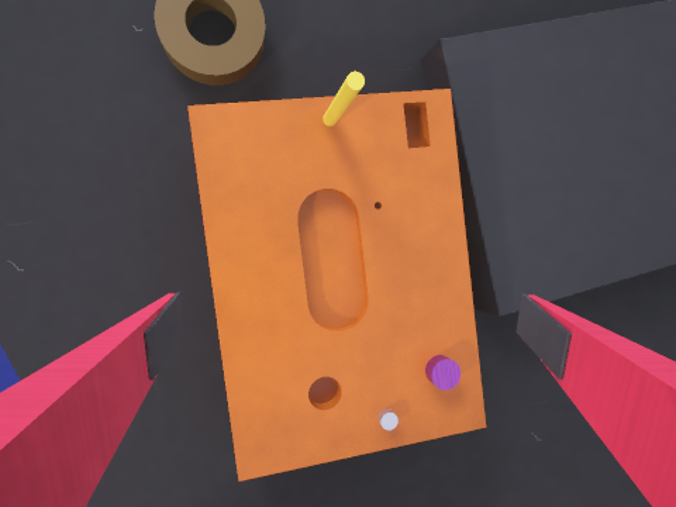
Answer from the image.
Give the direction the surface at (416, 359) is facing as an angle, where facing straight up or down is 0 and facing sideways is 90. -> Approx. 0 deg
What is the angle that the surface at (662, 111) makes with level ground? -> Approx. 0 deg
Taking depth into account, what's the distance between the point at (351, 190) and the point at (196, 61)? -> Approx. 5 inches
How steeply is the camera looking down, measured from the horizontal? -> Approx. 78 deg
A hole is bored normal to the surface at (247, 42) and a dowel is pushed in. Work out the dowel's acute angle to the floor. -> Approx. 90 deg
